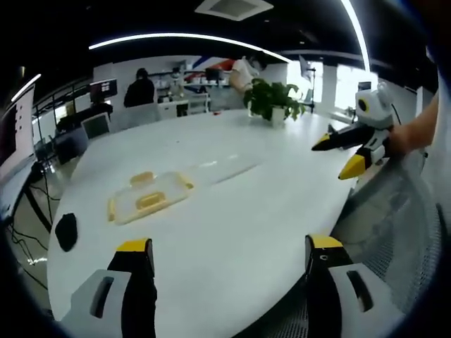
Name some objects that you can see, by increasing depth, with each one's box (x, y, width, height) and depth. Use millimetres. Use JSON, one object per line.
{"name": "clear plastic container", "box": [109, 173, 84, 52], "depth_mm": 240}
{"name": "green potted plant", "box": [244, 78, 61, 49], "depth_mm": 744}
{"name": "gray mesh chair", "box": [111, 104, 50, 28], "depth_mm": 954}
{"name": "computer monitor", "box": [205, 68, 18, 13], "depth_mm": 3598}

